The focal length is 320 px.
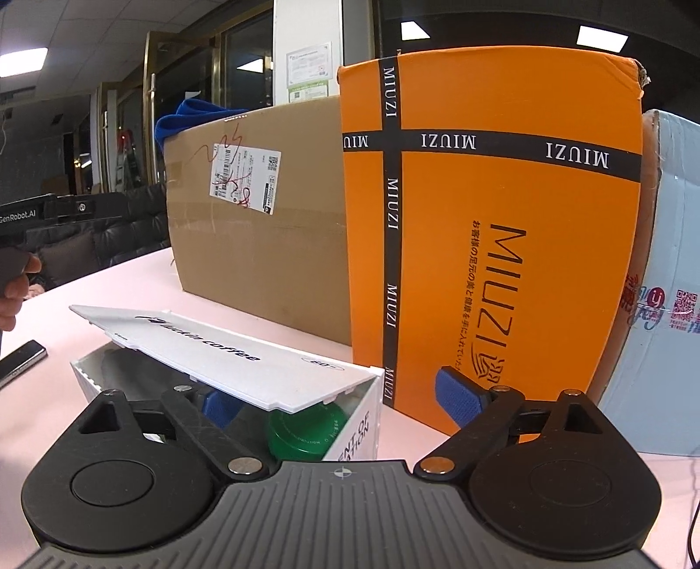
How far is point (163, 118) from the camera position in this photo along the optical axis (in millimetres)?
409

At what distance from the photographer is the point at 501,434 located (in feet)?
0.224

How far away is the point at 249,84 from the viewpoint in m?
2.671

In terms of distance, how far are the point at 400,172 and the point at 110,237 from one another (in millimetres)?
1995

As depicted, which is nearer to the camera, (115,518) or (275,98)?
(115,518)

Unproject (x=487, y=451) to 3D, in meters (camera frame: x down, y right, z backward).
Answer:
(0.036, 0.034, -0.063)

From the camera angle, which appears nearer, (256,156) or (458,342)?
(458,342)

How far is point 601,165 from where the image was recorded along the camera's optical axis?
116 millimetres

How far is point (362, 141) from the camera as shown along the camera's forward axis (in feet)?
0.695

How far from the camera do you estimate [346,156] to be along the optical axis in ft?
0.744

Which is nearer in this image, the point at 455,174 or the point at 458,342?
the point at 455,174

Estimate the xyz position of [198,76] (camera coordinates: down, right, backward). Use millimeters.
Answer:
(-2158, -1413, -2516)

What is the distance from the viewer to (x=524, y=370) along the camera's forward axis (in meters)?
0.186

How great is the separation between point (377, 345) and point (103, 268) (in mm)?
1931

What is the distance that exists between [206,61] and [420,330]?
11.190 feet

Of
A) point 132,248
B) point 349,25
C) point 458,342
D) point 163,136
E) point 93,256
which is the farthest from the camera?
point 132,248

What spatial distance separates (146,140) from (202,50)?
45.70 inches

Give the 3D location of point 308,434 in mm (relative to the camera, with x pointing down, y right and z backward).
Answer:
(72, -16, -156)

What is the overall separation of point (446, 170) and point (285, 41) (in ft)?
6.463

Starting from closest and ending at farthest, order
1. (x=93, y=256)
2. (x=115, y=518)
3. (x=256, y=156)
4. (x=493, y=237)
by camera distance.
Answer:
(x=115, y=518) < (x=493, y=237) < (x=256, y=156) < (x=93, y=256)

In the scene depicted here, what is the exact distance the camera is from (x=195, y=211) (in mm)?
454

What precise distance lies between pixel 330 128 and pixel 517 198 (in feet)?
0.683

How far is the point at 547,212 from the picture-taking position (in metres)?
0.148
